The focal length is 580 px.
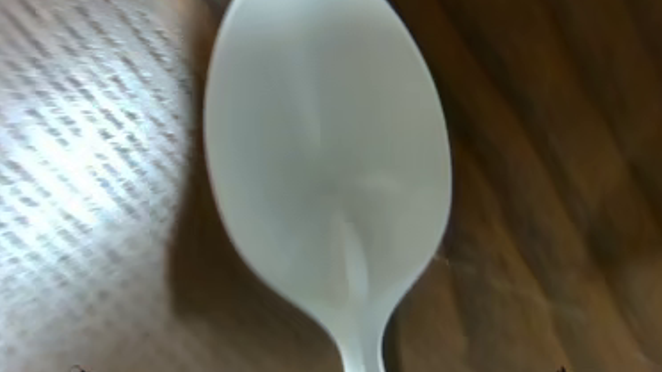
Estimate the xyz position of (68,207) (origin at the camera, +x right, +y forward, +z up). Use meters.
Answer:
(-0.048, 0.105, -0.004)

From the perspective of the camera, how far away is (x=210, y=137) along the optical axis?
9.4cm

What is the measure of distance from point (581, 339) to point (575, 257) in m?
0.020

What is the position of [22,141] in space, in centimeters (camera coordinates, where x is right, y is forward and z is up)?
(-5.4, 10.0, 0.8)

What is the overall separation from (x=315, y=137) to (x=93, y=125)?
0.126 ft

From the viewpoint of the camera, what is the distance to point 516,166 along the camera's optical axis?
0.104 meters

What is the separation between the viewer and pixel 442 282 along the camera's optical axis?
113mm

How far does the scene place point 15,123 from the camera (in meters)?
0.099

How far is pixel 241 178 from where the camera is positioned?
9.7 centimetres

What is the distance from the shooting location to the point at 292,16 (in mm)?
89

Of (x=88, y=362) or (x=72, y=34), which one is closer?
(x=72, y=34)

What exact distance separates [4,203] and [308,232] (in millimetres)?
56

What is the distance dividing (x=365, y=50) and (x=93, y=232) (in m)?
0.060

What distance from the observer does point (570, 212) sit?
0.108m

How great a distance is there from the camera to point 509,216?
0.107 meters

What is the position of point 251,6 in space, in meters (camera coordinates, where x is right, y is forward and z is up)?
(-0.012, 0.089, 0.027)

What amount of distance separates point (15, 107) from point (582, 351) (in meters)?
0.119

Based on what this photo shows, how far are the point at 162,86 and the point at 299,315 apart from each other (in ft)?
0.169

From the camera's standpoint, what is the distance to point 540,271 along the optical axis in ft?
0.368

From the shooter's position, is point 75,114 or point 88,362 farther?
point 88,362

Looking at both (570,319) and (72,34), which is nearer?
(72,34)
